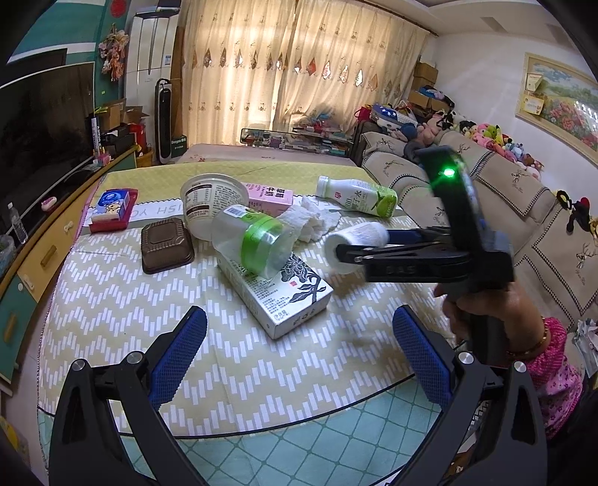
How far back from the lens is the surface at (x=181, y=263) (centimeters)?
about 25.2 cm
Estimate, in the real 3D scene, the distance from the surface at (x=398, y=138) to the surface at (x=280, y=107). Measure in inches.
about 57.8 in
